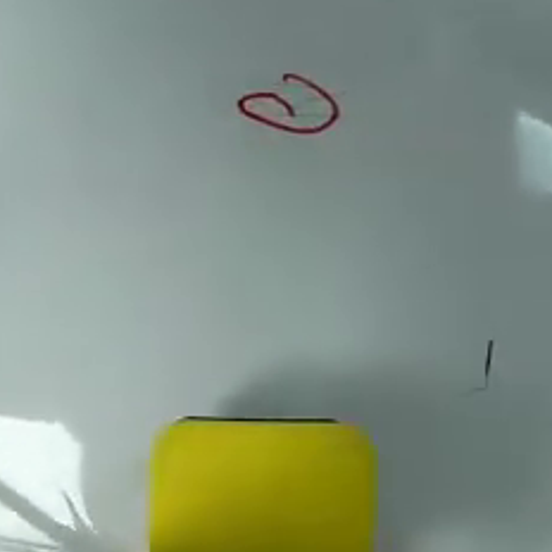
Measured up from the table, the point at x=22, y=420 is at 0 millimetres.
